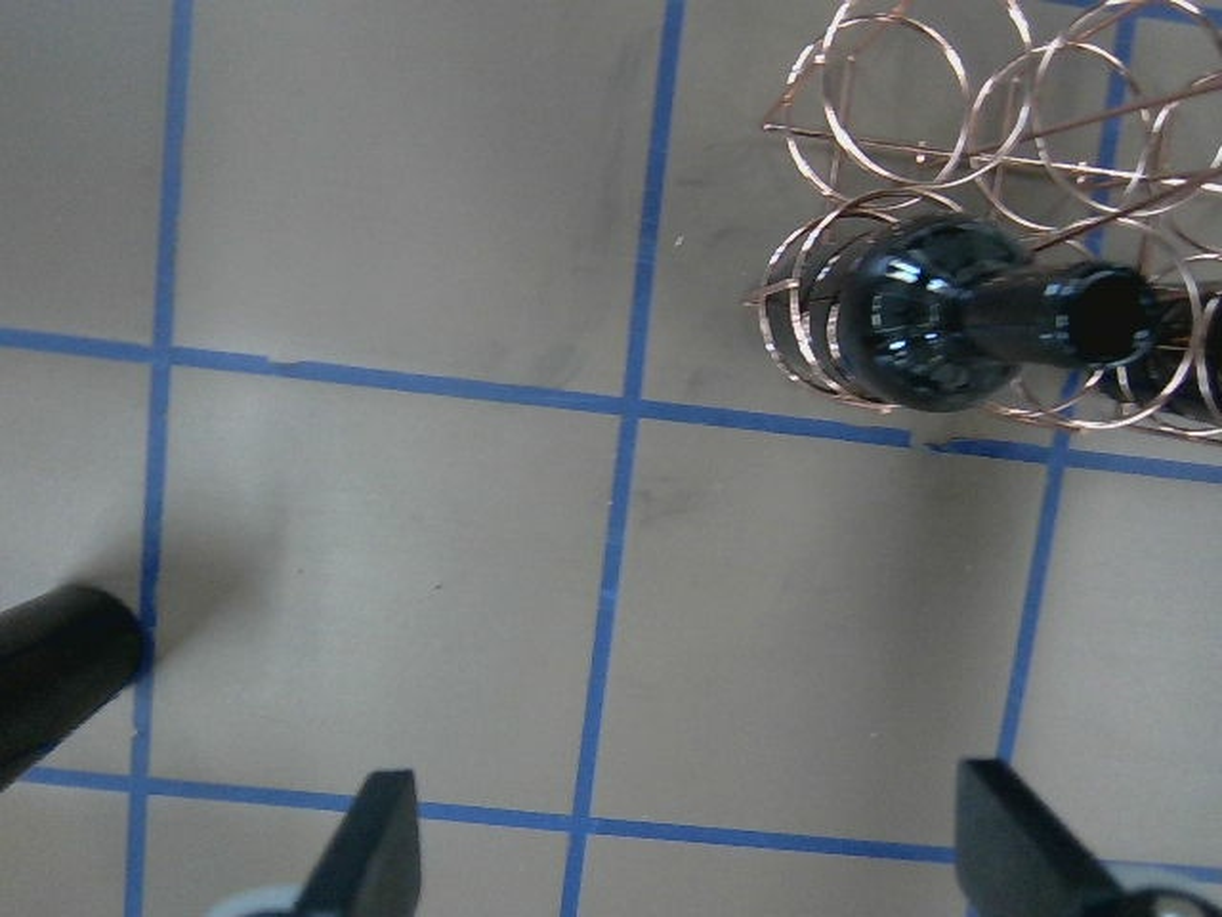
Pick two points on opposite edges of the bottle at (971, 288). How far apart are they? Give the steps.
Actual span: about 6.2 cm
Opposite edges: (952, 214), (998, 386)
Span in pixels = sqrt((998 - 952)^2 + (386 - 214)^2) = 178 px
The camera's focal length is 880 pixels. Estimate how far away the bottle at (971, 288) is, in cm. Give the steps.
Depth = focal length * actual span / span in pixels = 880 * 6.2 / 178 = 30.7 cm
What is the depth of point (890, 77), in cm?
45.6
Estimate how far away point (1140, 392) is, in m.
0.420
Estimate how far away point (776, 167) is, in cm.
46.0
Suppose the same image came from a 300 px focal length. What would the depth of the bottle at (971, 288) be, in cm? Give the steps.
Depth = focal length * actual span / span in pixels = 300 * 6.2 / 178 = 10.4 cm
